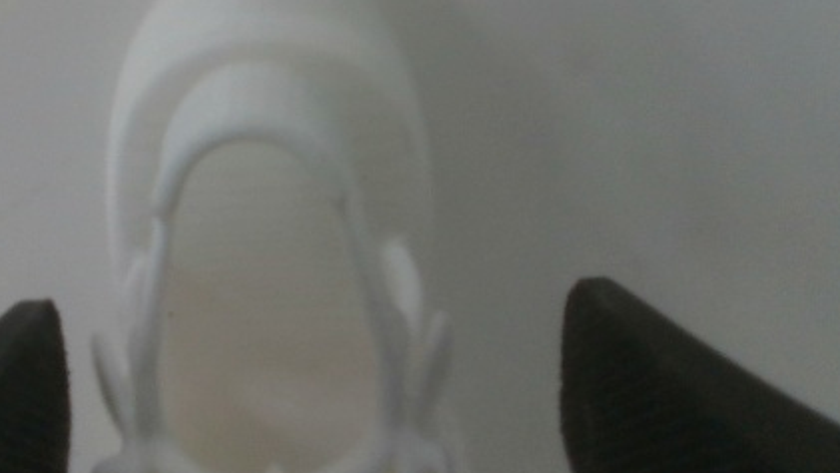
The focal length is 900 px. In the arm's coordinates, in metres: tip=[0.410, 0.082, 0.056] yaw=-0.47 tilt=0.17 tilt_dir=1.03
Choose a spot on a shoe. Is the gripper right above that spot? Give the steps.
Shoe: pixel (264, 248)
Spot straight below the gripper: (320, 236)
Gap right in the picture ≈ -0.010 m
Gap up in the picture ≈ -0.002 m
Picture right, in the arm's axes = (cos(yaw), sin(yaw)) = (cos(-0.47), sin(-0.47)) = (0.892, -0.453)
Picture up, in the arm's axes = (-sin(yaw), cos(yaw)) = (0.453, 0.892)
Move = gap right × picture right + gap up × picture up = -0.010 × (0.892, -0.453) + (-0.002) × (0.453, 0.892) = (-0.010, 0.003) m
New position = tip + move = (0.410, 0.082) + (-0.010, 0.003) = (0.400, 0.085) m
Length of the move = √((-0.010)² + 0.003²) = 0.010 m
Lined up (within 0.02 m)? 0.010 < 0.02, so yes
